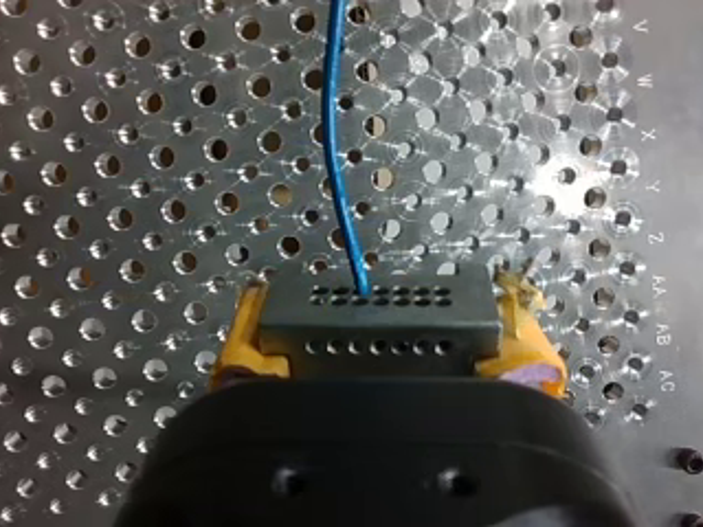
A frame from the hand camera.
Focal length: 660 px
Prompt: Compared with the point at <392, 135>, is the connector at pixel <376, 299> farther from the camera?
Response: No

